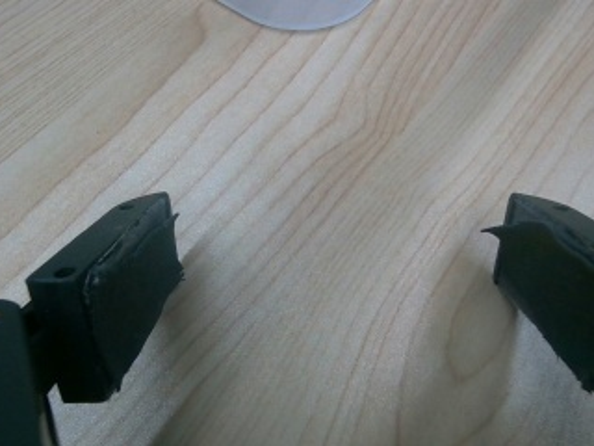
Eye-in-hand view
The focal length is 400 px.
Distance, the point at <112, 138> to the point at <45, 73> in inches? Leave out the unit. 1.4
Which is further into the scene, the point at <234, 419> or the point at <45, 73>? point at <45, 73>
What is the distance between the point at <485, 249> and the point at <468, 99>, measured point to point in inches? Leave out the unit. 2.0
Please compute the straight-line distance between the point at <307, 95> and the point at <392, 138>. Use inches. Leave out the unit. 1.2
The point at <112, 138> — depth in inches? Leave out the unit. 4.7
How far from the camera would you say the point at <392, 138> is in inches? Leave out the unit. 4.6
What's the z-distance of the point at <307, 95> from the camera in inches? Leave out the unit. 4.9
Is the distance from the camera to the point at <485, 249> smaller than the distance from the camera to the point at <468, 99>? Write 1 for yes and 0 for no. 1
